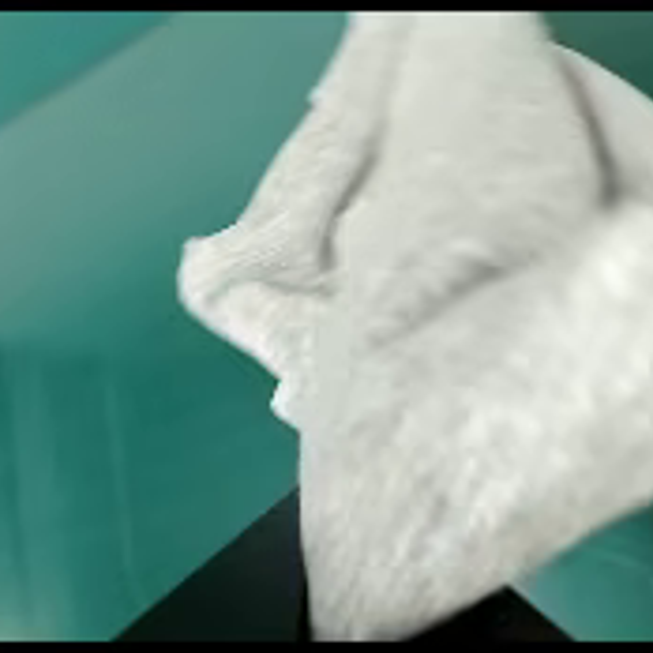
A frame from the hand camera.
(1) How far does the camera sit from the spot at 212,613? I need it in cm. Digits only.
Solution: 10.8
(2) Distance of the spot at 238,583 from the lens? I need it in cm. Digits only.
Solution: 11.7
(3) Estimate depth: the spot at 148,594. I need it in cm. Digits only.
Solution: 33.6
